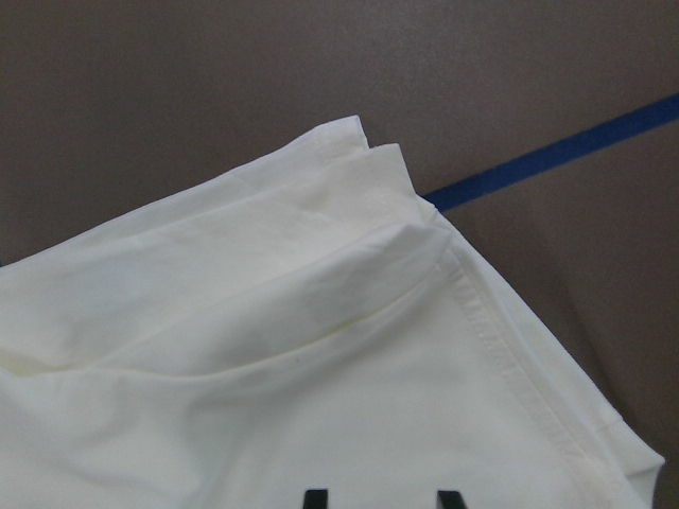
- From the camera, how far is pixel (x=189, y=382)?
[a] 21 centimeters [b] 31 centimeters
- a
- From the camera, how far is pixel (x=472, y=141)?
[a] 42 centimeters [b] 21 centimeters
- b
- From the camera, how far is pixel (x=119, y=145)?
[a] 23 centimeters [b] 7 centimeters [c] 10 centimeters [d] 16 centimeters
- a
